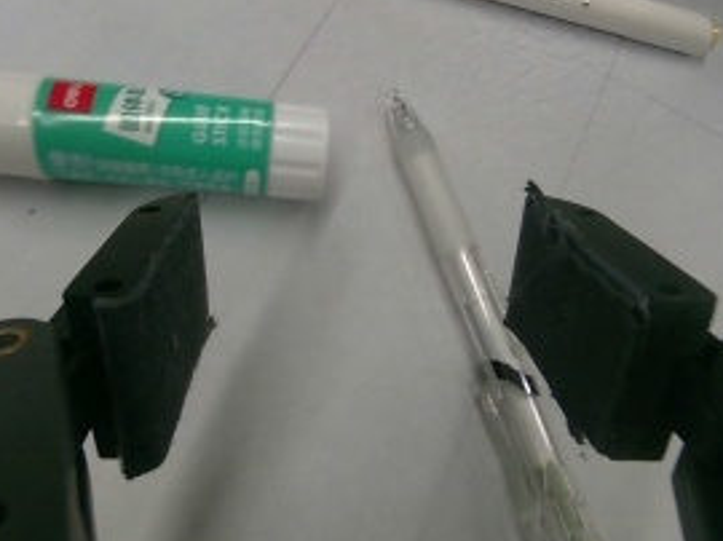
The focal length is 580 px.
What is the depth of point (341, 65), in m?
0.182
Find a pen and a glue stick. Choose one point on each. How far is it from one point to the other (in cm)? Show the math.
Pen: at (555, 526), depth ~ 15.0 cm
Glue stick: at (22, 124), depth ~ 13.7 cm
Gap in the image plane ~ 16.5 cm
Depth gap = 15.0 - 13.7 = 1.3 cm
Distance = sqrt(gap in the image plane**2 + depth gap**2) = sqrt(16.5**2 + 1.3**2) = 16.6 cm
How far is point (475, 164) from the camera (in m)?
0.178
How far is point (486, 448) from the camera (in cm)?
15.3
